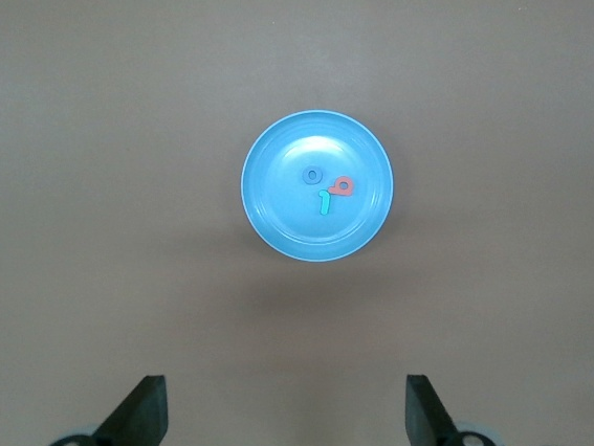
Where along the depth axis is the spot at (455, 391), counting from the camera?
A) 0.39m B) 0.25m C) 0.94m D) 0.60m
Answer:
D)
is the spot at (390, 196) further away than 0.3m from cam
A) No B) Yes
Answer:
B)
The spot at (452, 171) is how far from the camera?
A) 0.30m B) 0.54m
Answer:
B)
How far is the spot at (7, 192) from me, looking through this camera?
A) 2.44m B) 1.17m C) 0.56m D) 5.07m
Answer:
C)
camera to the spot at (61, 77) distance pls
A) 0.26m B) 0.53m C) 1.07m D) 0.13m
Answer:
B)
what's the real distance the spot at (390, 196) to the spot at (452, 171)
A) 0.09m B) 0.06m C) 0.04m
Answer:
A)
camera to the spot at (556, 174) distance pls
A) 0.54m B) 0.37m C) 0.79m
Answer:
A)
